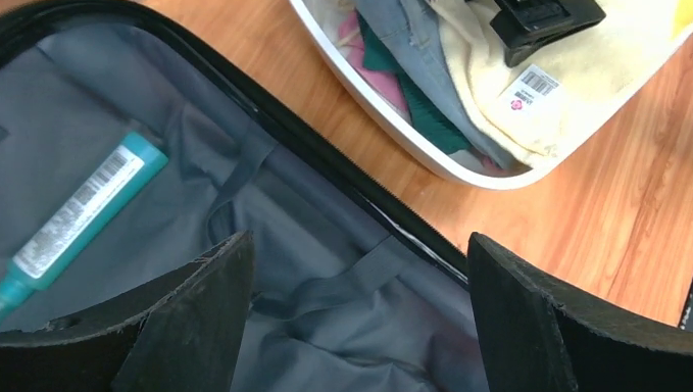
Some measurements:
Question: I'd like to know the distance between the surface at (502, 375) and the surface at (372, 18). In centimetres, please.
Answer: About 28.1 cm.

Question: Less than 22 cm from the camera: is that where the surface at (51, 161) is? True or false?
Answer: False.

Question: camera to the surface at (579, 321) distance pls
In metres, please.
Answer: About 0.076 m.

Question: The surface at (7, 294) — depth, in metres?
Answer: About 0.324 m.

